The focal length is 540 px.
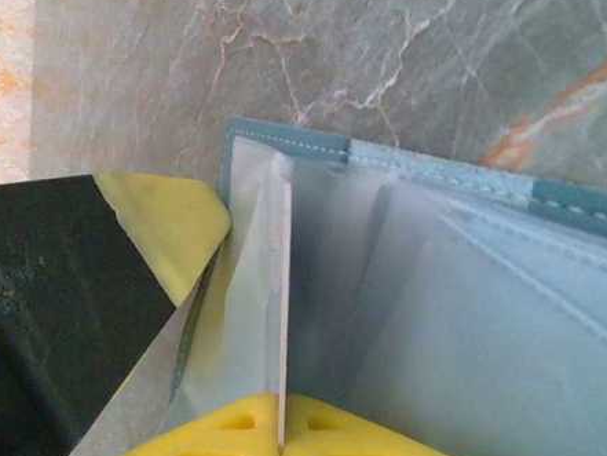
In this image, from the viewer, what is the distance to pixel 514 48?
0.266 ft

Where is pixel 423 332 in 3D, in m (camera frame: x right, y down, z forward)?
(0.020, 0.017, 0.091)

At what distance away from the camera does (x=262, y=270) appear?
0.14 m

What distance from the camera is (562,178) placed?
0.244 ft

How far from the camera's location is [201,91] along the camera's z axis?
0.18 metres

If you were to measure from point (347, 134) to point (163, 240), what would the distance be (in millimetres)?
48

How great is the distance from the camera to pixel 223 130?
16.3 centimetres

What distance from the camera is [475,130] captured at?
0.09 metres

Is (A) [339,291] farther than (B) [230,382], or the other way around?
(B) [230,382]

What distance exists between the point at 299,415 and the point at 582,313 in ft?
0.14

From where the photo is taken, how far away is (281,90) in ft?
0.45

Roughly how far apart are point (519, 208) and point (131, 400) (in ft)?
0.64

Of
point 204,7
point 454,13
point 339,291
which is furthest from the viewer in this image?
point 204,7

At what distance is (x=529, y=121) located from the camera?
79mm

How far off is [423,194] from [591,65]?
3.2 centimetres

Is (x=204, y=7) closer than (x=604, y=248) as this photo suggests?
No

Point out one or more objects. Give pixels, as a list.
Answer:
- pale credit card [282,292]

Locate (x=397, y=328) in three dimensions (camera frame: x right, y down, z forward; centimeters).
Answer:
(1.6, 1.8, 9.6)
